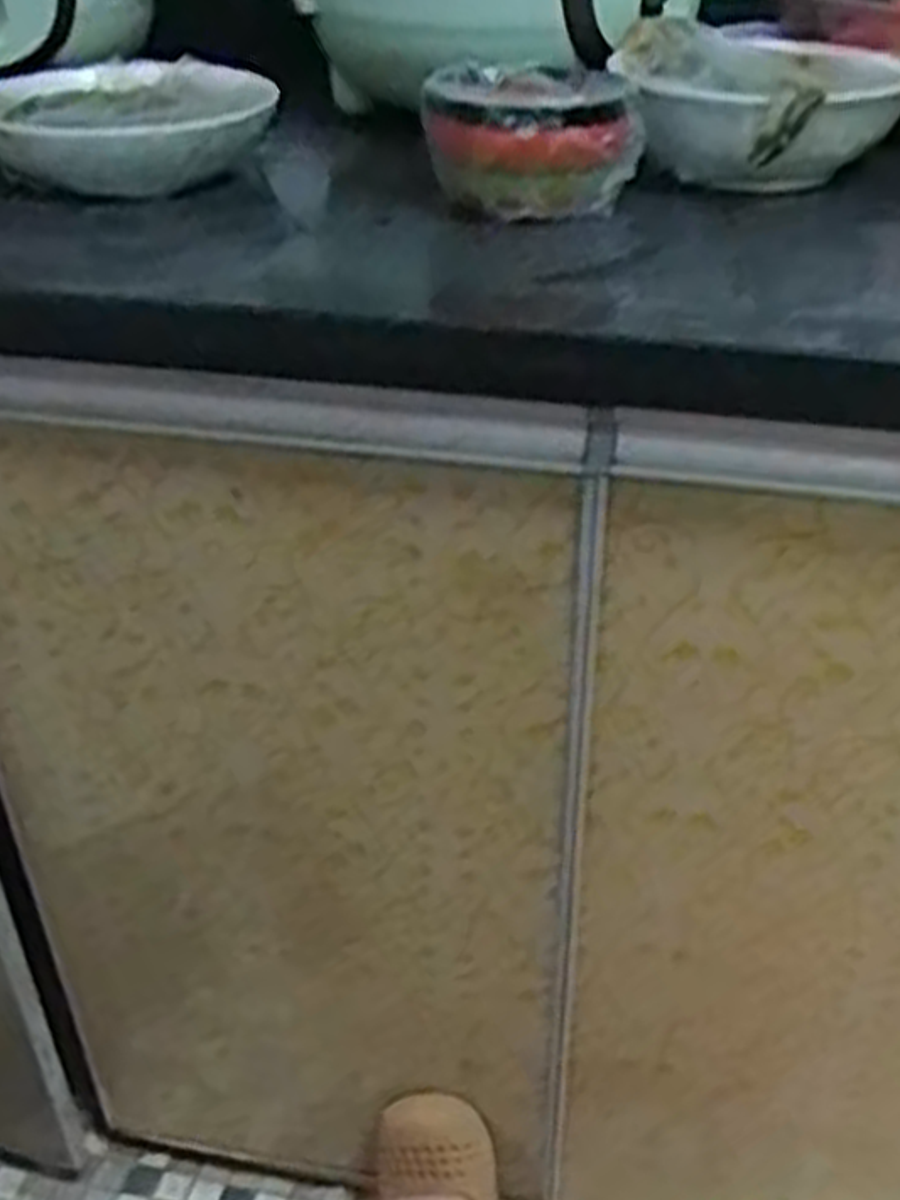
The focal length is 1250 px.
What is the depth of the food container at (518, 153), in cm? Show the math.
Edges: (425, 143), (643, 143)
True span ≈ 11.9 cm
Apparent span = 643 - 425 = 218 px
Depth = focal length × true span / apparent span = 1250 × 11.9 / 218 = 68.2 cm
